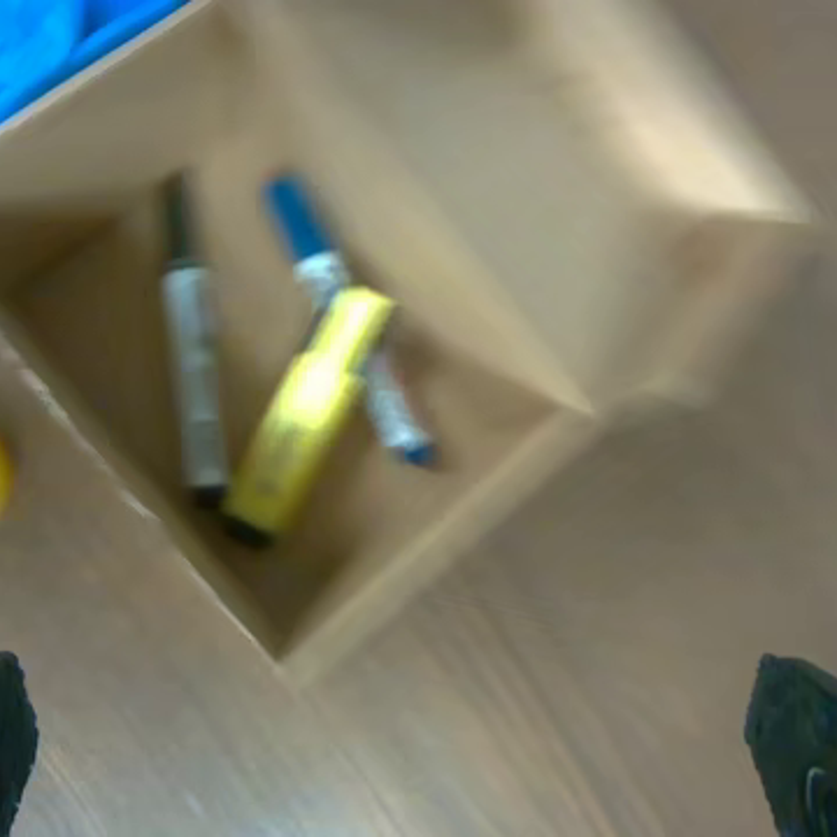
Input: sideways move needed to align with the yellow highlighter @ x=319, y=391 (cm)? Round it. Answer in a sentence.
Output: Taken left-right from the claw, the yellow highlighter @ x=319, y=391 is located 3 centimetres to the left.
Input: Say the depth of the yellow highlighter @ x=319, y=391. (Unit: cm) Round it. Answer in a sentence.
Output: In this image, the depth of the yellow highlighter @ x=319, y=391 is roughly 32 centimetres.
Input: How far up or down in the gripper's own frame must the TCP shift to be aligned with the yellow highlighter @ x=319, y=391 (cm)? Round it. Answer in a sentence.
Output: The gripper's vertical error to the yellow highlighter @ x=319, y=391, expressed in its own frame, is 5 centimetres down.
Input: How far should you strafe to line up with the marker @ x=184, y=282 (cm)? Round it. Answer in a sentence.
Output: Centering the tool tip on the marker @ x=184, y=282 calls for a sideways translation of 9 centimetres to the left.
